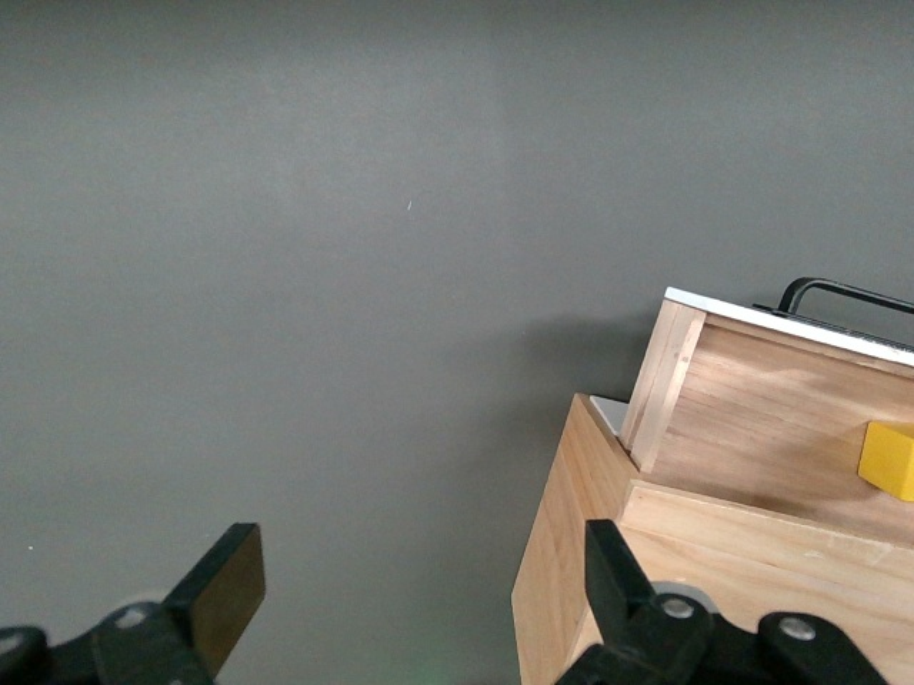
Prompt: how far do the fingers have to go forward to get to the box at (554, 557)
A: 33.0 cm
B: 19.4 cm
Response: A

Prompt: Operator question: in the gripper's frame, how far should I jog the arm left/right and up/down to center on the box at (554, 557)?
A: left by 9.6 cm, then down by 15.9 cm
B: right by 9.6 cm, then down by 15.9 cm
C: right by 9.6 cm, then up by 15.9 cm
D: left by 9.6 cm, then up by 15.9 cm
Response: B

